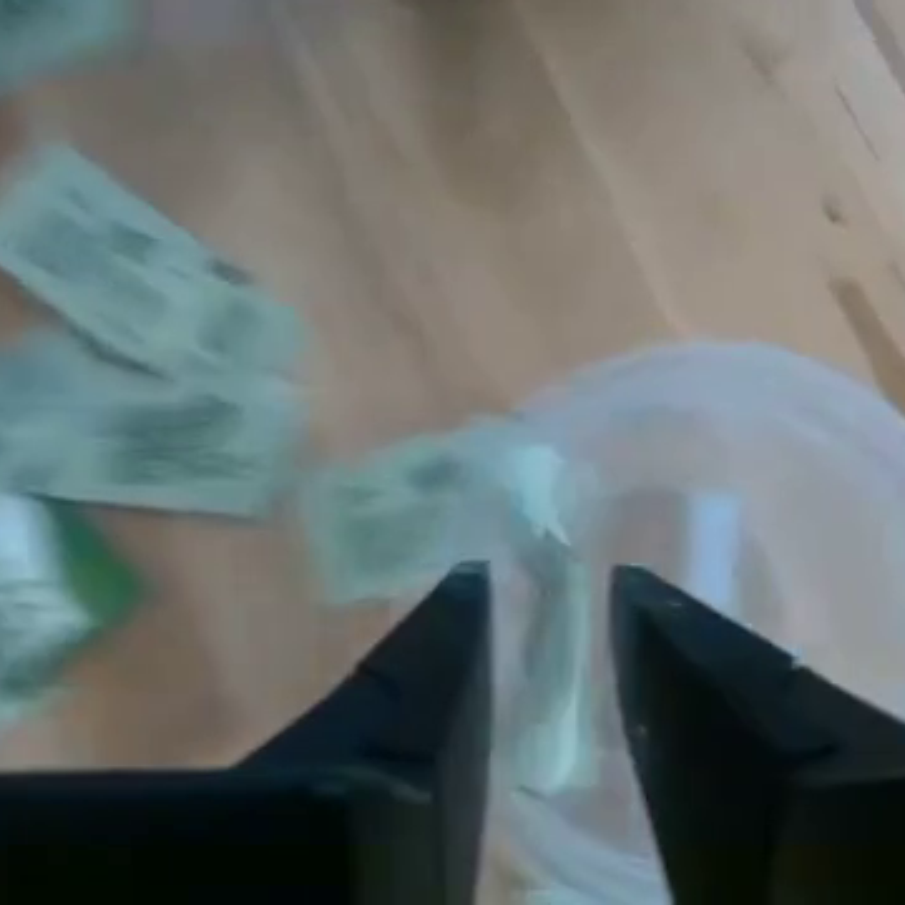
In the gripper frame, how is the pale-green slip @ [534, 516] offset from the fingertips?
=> right: 0.3 cm, down: 2.7 cm, forward: 8.2 cm
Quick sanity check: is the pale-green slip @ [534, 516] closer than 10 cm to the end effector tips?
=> yes
